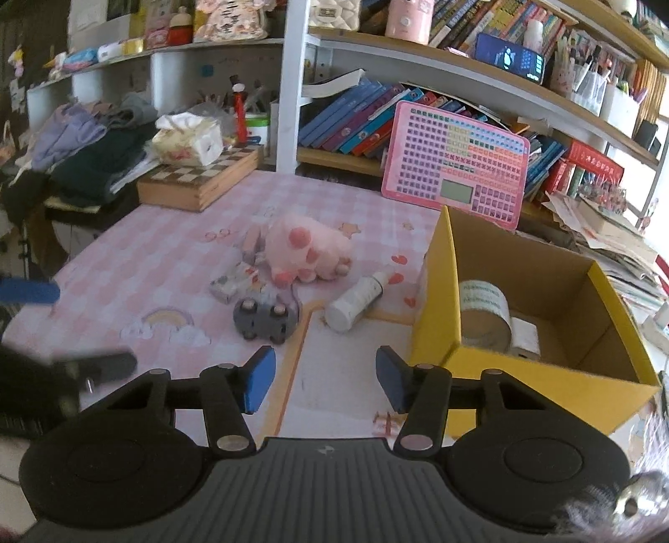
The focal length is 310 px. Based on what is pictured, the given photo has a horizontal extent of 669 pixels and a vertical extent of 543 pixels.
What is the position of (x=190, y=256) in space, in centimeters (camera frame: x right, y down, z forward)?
(-18.4, -3.0, 39.9)

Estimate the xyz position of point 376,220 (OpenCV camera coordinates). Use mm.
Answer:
(91, -101, 536)

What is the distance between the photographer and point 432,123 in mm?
569

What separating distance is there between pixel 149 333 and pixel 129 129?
51.7 centimetres

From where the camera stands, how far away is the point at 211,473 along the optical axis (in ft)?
0.146

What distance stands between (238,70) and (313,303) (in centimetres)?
83.9

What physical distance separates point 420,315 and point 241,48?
93.3 cm

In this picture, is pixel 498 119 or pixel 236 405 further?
pixel 498 119

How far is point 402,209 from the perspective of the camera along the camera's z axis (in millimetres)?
586

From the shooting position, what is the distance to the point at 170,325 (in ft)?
0.999

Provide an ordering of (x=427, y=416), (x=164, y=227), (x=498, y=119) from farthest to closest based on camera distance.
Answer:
(x=498, y=119) → (x=164, y=227) → (x=427, y=416)

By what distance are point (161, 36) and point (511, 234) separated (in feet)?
2.975

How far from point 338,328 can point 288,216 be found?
0.139 metres

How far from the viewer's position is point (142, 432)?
0.170 ft

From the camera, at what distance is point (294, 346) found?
30.7cm

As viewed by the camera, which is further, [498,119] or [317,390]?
[498,119]

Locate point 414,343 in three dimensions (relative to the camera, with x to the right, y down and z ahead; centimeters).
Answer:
(9.2, 6.7, 30.6)

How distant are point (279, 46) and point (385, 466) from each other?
0.992 metres

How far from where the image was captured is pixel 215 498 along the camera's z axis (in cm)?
3.8

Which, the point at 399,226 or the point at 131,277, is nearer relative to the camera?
the point at 131,277

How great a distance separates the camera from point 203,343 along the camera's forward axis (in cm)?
29.3

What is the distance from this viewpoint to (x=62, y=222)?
1.577 feet

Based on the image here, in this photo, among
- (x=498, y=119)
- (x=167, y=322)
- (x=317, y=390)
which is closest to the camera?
(x=317, y=390)
